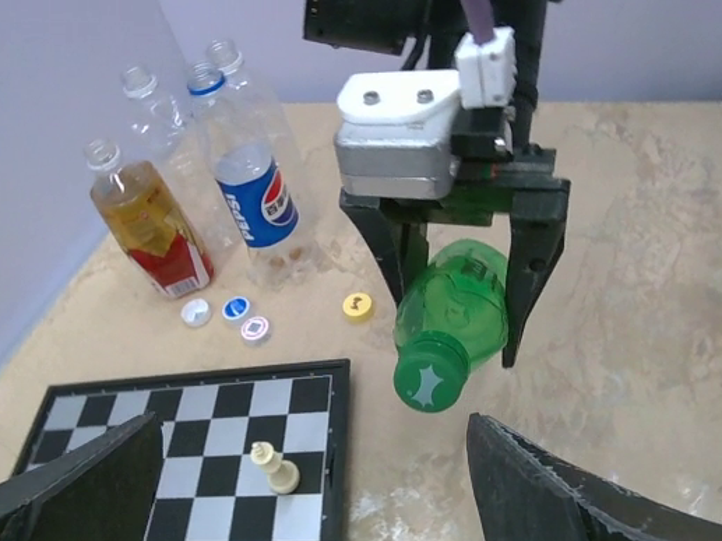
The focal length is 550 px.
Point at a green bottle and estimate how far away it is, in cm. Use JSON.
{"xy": [450, 329], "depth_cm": 25.2}
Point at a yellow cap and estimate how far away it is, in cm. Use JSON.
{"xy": [356, 306], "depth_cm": 52.8}
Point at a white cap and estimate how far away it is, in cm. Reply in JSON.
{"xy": [196, 313], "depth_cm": 57.7}
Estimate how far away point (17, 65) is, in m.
0.606
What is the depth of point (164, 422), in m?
0.486
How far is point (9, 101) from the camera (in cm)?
60.3
